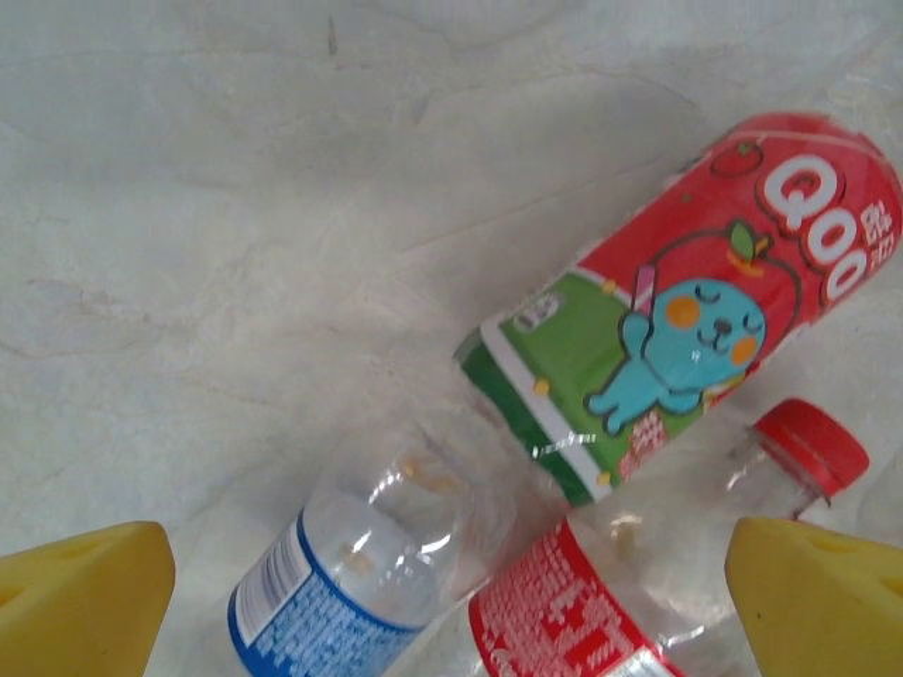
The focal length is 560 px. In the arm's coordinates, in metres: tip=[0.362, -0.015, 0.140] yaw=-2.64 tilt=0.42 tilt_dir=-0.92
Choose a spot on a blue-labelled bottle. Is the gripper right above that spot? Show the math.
Blue-labelled bottle: at (367, 564)
Spot straight below the gripper: (466, 418)
Offset right in the picture ≈ -0.028 m
Offset up in the picture ≈ -0.035 m
Picture right, in the arm's axes = (cos(yaw), sin(yaw)) = (cos(-2.64), sin(-2.64)) = (-0.877, -0.481)
Picture up, in the arm's axes = (-sin(yaw), cos(yaw)) = (0.481, -0.877)
Move = offset right × picture right + offset up × picture up = -0.028 × (-0.877, -0.481) + (-0.035) × (0.481, -0.877) = (0.008, 0.044) m
Target = tip + move = (0.362, -0.015) + (0.008, 0.044) = (0.370, 0.029) m
Length of the move = √(0.008² + 0.044²) = 0.045 m
Lined up (within 0.02 m)? 0.045 ≥ 0.02, so no
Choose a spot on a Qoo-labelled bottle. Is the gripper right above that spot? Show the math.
Qoo-labelled bottle: at (677, 310)
Spot straight below the gripper: (466, 418)
Offset right in the picture ≈ 0.056 m
Offset up in the picture ≈ 0.039 m
Picture right, in the arm's axes = (cos(yaw), sin(yaw)) = (cos(-2.64), sin(-2.64)) = (-0.877, -0.481)
Picture up, in the arm's axes = (-sin(yaw), cos(yaw)) = (0.481, -0.877)
Move = offset right × picture right + offset up × picture up = 0.056 × (-0.877, -0.481) + 0.039 × (0.481, -0.877) = (-0.030, -0.061) m
Target = tip + move = (0.362, -0.015) + (-0.030, -0.061) = (0.332, -0.076) m
Length of the move = √((-0.030)² + (-0.061)²) = 0.068 m
Lined up (within 0.02 m)? 0.068 ≥ 0.02, so no
